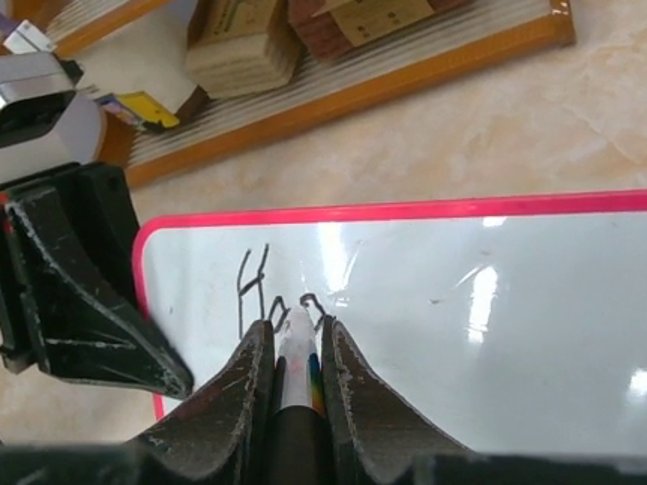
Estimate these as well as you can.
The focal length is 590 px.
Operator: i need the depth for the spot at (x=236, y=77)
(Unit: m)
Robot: 0.560
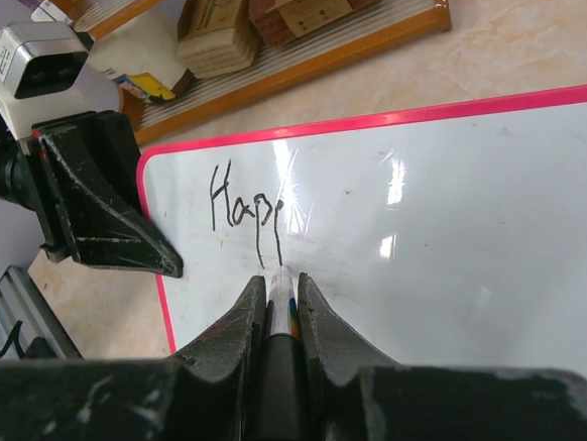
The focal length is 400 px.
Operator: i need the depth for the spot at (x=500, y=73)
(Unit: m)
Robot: 0.362
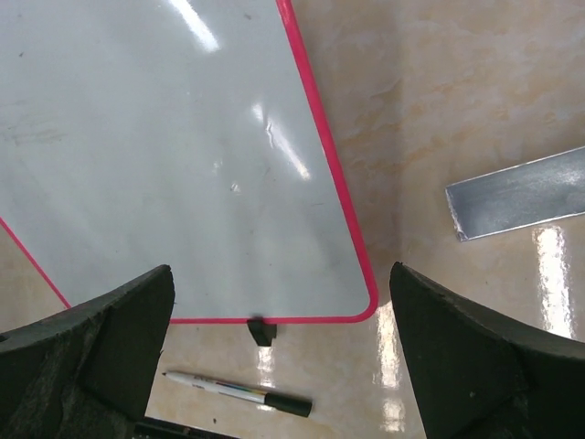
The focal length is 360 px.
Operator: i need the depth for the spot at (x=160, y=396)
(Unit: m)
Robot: 0.385
